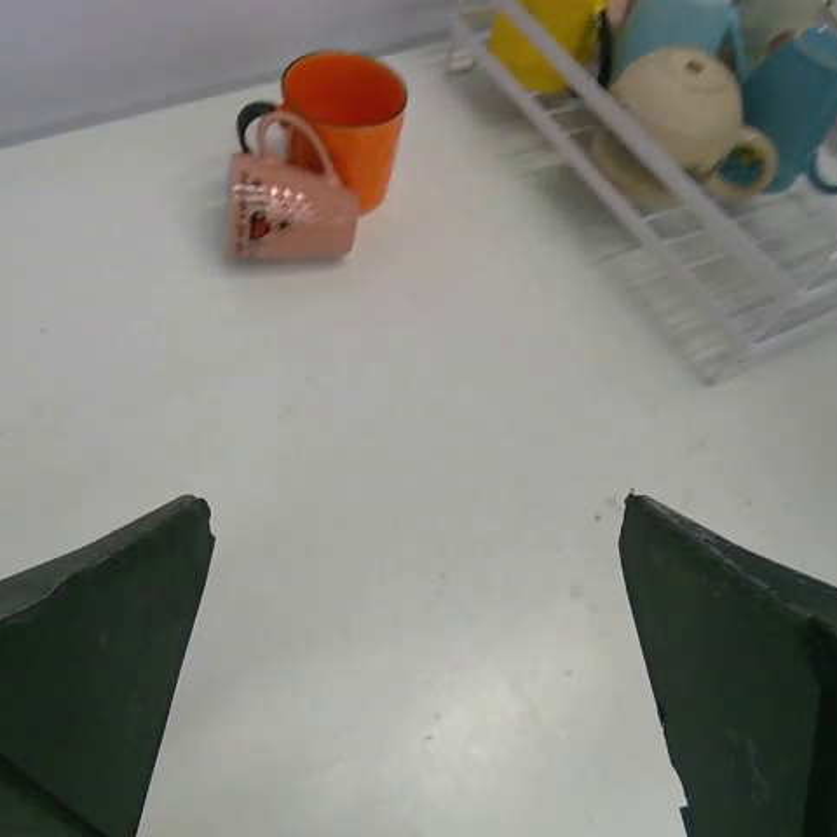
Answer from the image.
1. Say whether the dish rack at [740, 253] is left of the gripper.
no
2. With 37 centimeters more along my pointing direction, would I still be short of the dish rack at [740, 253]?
no
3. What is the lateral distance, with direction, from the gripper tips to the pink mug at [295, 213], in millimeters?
left by 86
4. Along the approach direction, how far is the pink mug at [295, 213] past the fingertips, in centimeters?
31.9
